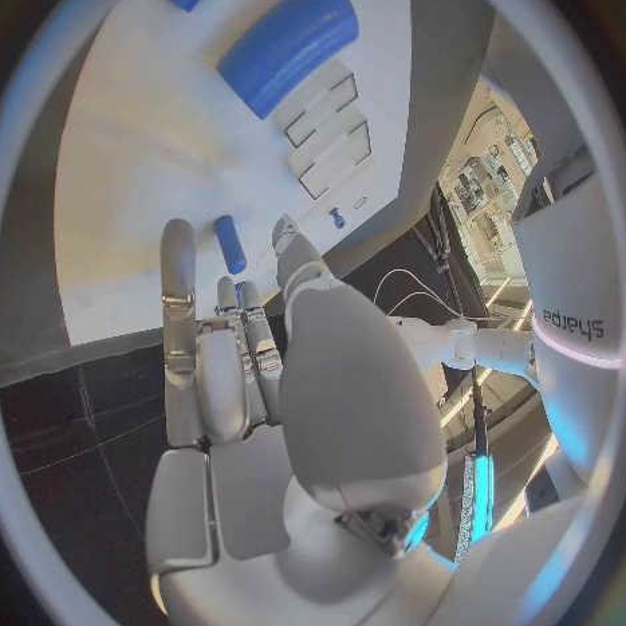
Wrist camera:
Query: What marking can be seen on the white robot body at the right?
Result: The dark word "sharpa"
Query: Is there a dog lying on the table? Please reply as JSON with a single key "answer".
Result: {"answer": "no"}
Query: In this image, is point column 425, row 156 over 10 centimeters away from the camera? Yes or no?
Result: yes
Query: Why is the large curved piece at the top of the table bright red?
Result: The large curved piece at the top of the table is actually blue, not red.
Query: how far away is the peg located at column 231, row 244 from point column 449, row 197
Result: approx 352.9 centimeters
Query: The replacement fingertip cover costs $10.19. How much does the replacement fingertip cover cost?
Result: The replacement fingertip cover costs $10.19.
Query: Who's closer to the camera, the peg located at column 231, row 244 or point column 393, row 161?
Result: The peg located at column 231, row 244, I think.
